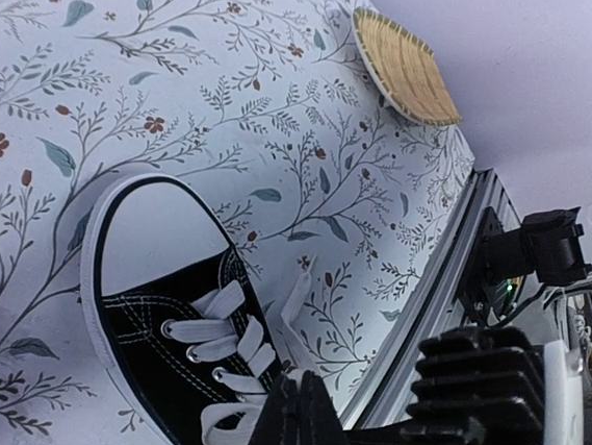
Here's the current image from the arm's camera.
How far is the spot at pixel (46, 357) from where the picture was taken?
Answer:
Around 5.6 inches
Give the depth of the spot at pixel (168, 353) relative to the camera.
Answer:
Around 5.9 inches
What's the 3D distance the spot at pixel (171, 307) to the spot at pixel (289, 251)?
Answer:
Around 4.5 inches
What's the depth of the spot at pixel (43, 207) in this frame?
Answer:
Around 6.3 inches
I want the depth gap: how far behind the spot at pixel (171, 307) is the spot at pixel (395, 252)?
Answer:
Around 6.7 inches
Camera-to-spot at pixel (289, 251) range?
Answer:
Around 10.0 inches
